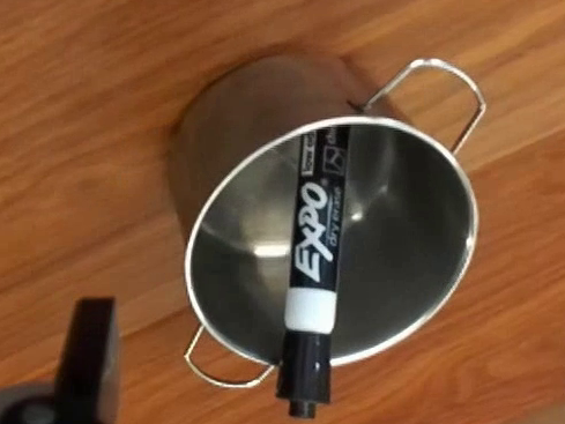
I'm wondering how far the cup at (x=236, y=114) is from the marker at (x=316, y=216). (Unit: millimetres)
46 millimetres
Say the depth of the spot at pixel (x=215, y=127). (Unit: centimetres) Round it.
29 centimetres
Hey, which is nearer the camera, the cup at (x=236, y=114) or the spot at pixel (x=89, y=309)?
the spot at pixel (x=89, y=309)
